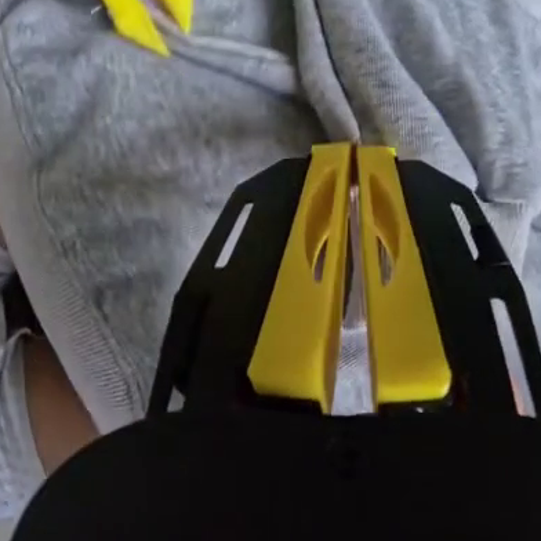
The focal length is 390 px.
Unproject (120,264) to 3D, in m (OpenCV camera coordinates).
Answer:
(-0.076, 0.000, 0.196)

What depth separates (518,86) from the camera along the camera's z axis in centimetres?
22.2

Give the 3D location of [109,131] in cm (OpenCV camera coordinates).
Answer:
(-9.1, -7.0, 19.9)

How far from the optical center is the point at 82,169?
196mm

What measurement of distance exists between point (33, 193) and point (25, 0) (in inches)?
5.55

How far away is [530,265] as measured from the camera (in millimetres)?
232

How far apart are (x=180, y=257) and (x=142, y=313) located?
1.34 inches

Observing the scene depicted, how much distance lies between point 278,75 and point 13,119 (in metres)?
0.16

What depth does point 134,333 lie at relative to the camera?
0.20 metres

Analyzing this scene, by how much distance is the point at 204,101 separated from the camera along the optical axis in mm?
208

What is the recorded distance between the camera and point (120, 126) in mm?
200

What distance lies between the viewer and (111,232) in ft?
0.65

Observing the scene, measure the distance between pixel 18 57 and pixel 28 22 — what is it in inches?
1.08

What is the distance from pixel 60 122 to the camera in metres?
0.20

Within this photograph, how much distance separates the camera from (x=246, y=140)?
210mm

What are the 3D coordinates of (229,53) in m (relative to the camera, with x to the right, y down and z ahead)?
(-0.029, -0.126, 0.207)

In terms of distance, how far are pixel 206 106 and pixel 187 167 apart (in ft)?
0.13

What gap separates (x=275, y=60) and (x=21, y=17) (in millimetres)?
179
